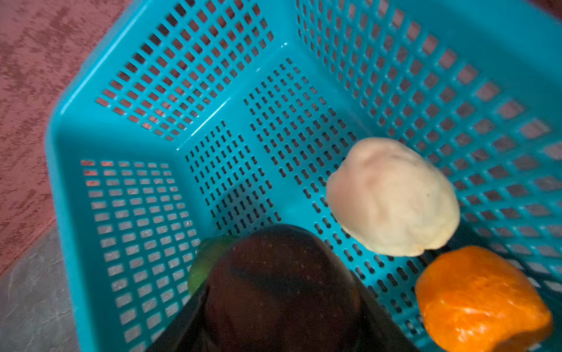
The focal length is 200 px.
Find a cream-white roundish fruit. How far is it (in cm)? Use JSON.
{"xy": [391, 197], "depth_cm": 10.7}
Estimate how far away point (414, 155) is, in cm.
11.3
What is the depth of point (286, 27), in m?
0.201
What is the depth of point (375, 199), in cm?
11.0
